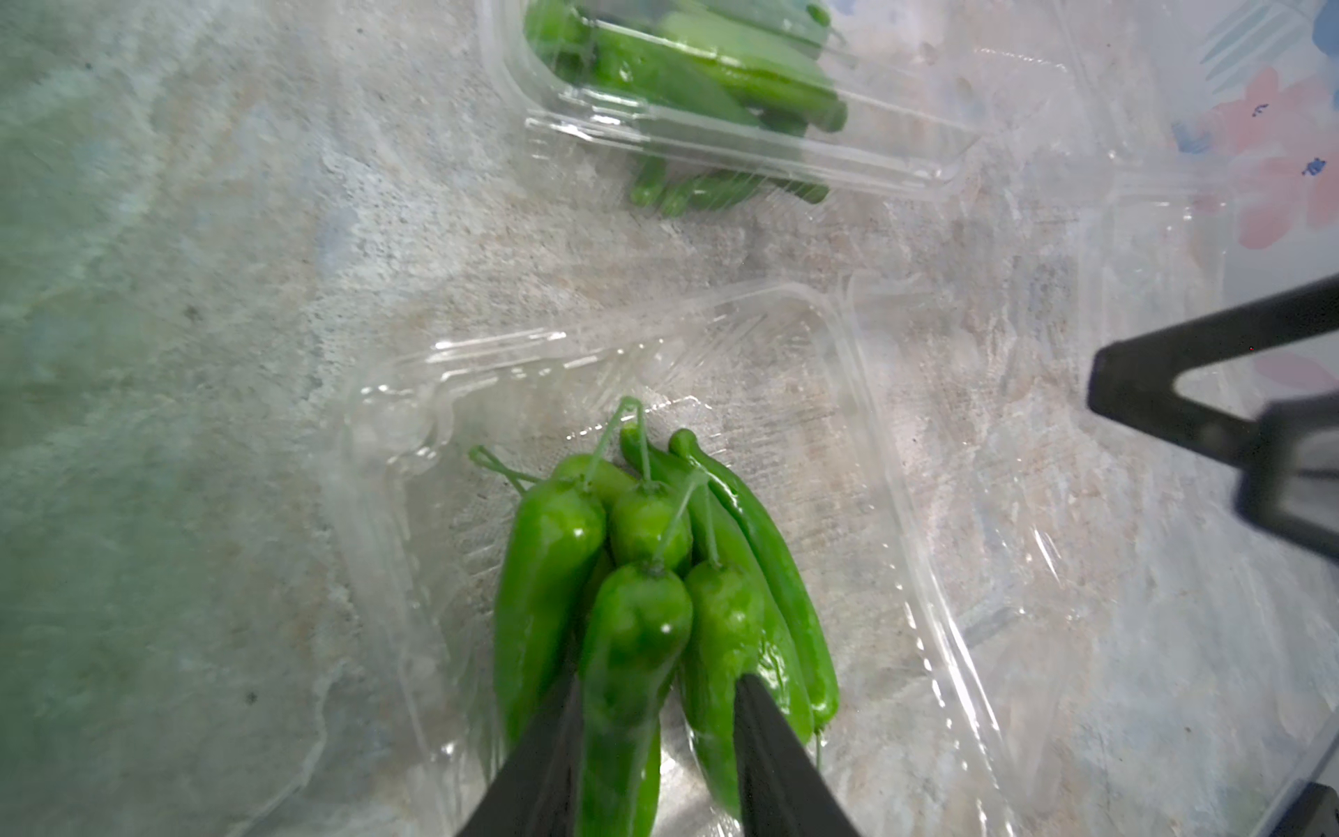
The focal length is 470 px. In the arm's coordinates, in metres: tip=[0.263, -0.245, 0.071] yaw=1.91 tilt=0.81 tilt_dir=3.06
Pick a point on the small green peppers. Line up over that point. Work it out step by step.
Small green peppers: at (631, 624)
Spot straight below the gripper: (647, 683)
Gap right in the image ≈ -0.004 m
Gap up in the image ≈ 0.012 m
Image right, in the arm's axes = (cos(yaw), sin(yaw)) = (cos(1.91), sin(1.91)) = (-0.333, 0.943)
Image up, in the arm's axes = (-sin(yaw), cos(yaw)) = (-0.943, -0.333)
Move = gap right × image right + gap up × image up = -0.004 × (-0.333, 0.943) + 0.012 × (-0.943, -0.333) = (-0.010, -0.008) m
Target = tip + move = (0.263, -0.245) + (-0.010, -0.008) = (0.253, -0.253) m
Distance to move = √((-0.010)² + (-0.008)²) = 0.013 m
Already lined up (within 0.02 m)? 0.013 < 0.02, so yes
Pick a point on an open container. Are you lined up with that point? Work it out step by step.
Open container: at (906, 464)
Spot straight below the gripper: (647, 683)
Gap right in the image ≈ 0.147 m
Gap up in the image ≈ 0.063 m
Image right, in the arm's axes = (cos(yaw), sin(yaw)) = (cos(1.91), sin(1.91)) = (-0.333, 0.943)
Image up, in the arm's axes = (-sin(yaw), cos(yaw)) = (-0.943, -0.333)
Move = gap right × image right + gap up × image up = 0.147 × (-0.333, 0.943) + 0.063 × (-0.943, -0.333) = (-0.108, 0.118) m
Target = tip + move = (0.263, -0.245) + (-0.108, 0.118) = (0.155, -0.127) m
Distance to move = √((-0.108)² + 0.118²) = 0.160 m
Lined up (within 0.02 m)? 0.160 ≥ 0.02, so no
